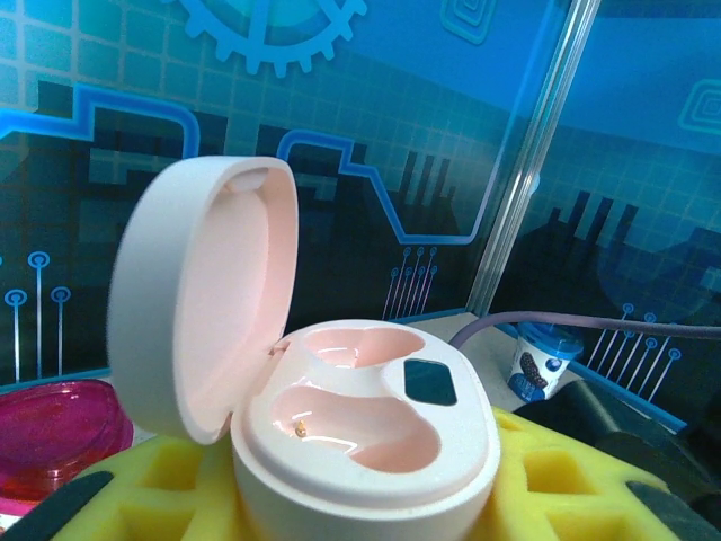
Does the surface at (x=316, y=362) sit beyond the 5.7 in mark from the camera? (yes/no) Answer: No.
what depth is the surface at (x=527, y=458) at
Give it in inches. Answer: 2.6 in or so.
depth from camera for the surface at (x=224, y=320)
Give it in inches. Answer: Somewhere near 3.0 in.
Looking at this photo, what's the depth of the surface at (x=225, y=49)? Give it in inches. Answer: Roughly 18.2 in from the viewpoint.
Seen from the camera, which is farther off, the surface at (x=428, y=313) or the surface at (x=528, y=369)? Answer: The surface at (x=428, y=313) is the more distant one.
